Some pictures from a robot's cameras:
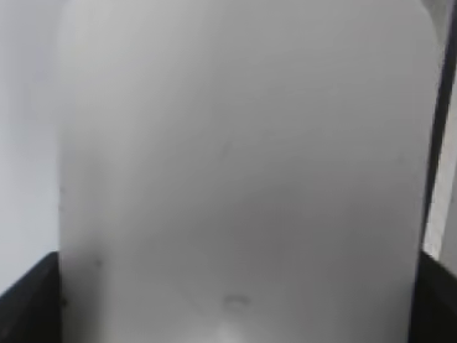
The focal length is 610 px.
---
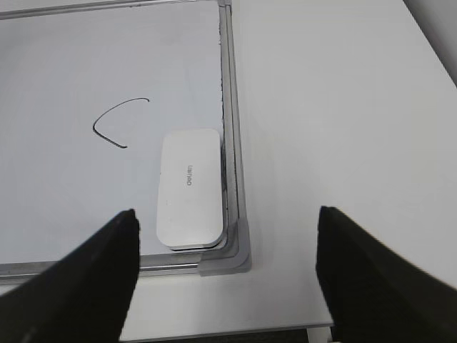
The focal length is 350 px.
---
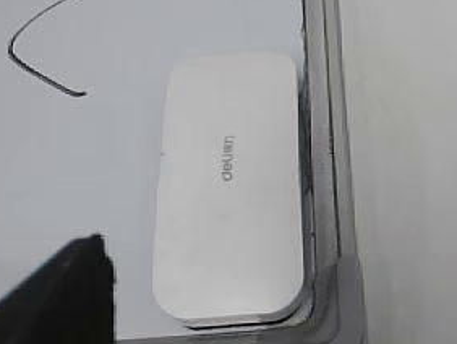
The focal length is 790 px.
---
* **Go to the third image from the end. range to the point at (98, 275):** 10.7cm
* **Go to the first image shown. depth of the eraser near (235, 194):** 10.4cm
